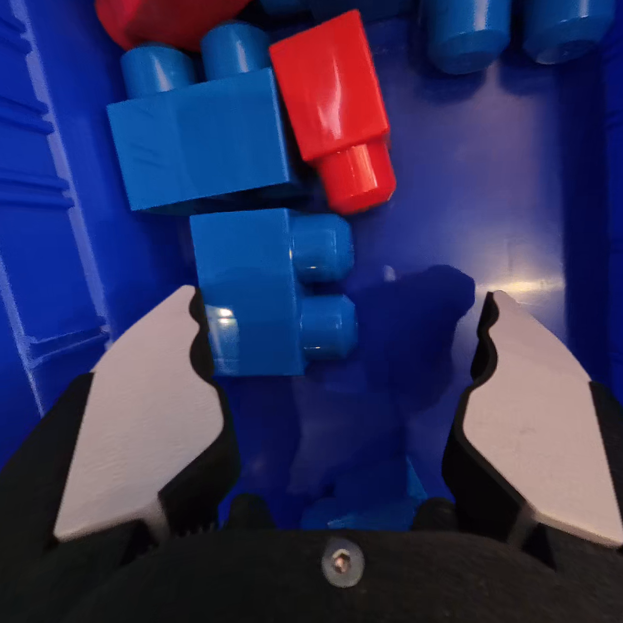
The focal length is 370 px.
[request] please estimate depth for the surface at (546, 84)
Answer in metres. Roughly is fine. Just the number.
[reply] 0.13
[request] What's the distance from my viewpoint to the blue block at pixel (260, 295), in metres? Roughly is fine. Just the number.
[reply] 0.13
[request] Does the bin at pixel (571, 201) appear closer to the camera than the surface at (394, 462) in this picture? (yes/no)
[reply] yes
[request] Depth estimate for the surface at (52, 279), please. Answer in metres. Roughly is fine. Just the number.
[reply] 0.12
